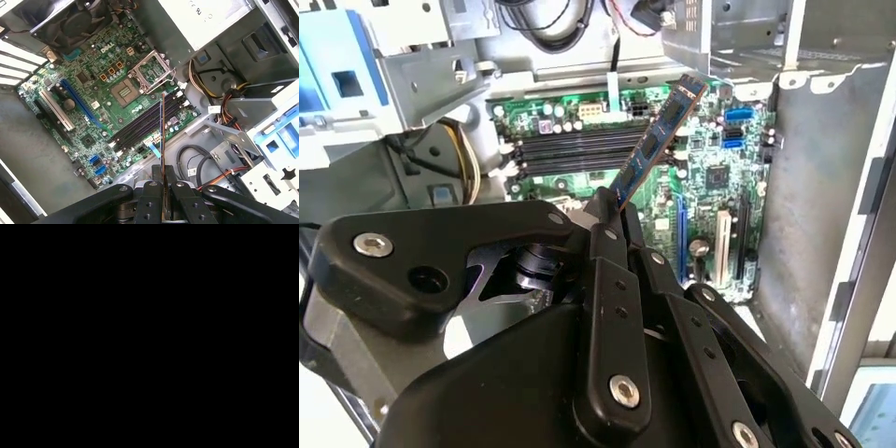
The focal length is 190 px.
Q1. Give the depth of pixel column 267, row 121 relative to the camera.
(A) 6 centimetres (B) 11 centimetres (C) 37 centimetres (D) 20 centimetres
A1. D

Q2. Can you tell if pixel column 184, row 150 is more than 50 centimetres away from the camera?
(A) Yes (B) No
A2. B

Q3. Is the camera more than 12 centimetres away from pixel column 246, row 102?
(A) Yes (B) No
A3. A

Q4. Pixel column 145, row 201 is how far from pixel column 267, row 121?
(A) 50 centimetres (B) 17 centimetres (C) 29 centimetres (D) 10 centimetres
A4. B

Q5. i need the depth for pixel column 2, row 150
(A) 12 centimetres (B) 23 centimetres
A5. B

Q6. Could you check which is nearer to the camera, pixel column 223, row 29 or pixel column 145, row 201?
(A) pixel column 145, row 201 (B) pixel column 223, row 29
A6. A

